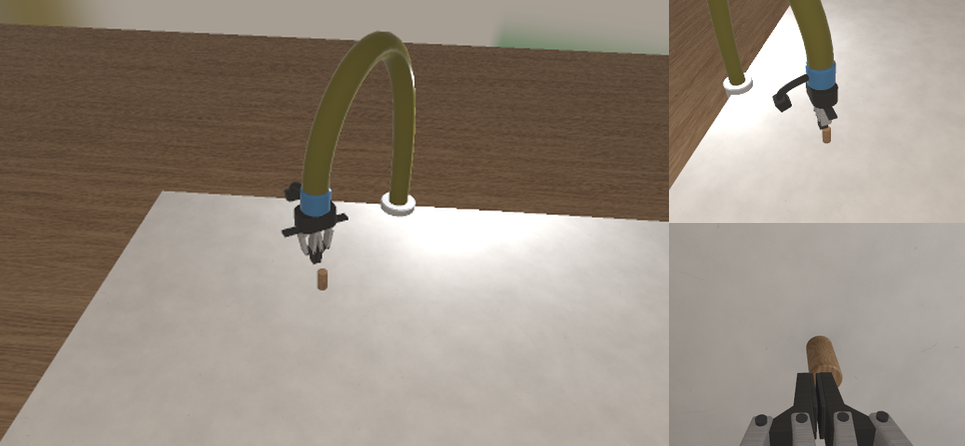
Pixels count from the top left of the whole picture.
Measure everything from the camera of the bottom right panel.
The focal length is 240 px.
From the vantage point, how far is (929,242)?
169mm

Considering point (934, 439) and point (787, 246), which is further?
point (934, 439)

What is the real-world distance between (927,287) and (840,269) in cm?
6.8

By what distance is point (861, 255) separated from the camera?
0.168m

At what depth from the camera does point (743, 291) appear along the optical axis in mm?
171

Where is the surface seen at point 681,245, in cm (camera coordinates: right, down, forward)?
(-9.0, -6.0, 15.4)

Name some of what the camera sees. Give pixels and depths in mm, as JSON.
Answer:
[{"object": "cylinder", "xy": [822, 358], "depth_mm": 157}]

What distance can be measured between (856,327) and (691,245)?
0.434 feet

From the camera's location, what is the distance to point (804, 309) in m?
0.181

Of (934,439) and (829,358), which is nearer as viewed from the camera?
(829,358)

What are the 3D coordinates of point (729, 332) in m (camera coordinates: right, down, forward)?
(-0.068, -0.002, 0.182)

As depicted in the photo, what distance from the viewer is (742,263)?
0.163 m

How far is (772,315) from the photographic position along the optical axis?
180 mm

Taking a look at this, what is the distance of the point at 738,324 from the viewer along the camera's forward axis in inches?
7.11

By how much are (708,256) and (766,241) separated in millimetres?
41

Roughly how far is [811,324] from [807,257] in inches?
2.00

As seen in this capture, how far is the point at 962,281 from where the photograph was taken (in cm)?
18.4
